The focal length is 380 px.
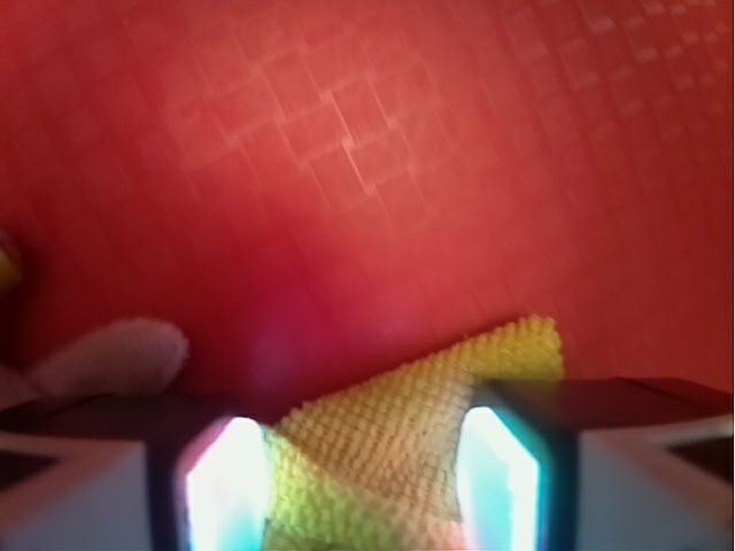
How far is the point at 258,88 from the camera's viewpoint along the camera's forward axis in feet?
0.224

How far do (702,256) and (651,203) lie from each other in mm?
21

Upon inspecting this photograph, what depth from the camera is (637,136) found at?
78mm

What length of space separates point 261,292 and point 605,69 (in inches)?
3.37

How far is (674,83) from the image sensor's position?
0.251ft

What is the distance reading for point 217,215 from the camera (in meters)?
0.071

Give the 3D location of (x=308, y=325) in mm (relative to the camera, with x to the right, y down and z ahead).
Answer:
(-8, 9, 77)

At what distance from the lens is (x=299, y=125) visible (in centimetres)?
7.0

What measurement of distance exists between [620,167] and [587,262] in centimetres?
2.2

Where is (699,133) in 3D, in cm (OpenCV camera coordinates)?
(8.2, -3.4, 7.9)

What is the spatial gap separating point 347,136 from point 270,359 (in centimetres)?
4.7

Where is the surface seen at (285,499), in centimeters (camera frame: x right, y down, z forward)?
(-1.3, 4.6, 7.7)

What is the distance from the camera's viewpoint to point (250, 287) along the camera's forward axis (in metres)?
0.075

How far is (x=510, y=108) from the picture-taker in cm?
7.4

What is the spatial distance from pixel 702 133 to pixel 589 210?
0.036 meters

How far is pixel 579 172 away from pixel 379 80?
0.046 m

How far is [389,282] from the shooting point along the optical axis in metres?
0.078

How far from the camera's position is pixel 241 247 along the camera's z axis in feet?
0.240
